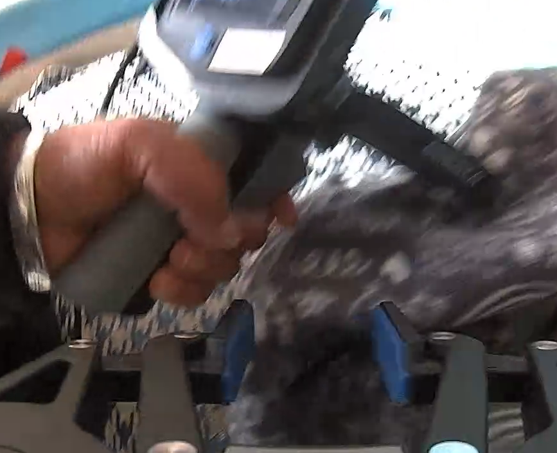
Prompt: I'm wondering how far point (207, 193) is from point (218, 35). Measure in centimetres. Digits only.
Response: 6.1

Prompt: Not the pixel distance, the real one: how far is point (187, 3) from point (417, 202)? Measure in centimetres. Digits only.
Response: 14.7

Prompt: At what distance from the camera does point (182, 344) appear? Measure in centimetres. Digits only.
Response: 9.3

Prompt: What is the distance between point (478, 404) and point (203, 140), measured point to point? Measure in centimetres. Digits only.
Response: 13.1

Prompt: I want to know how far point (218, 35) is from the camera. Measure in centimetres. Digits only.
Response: 16.8

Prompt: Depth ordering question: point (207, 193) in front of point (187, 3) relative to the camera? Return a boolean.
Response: true

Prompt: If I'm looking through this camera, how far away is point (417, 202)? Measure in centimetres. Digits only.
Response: 23.6

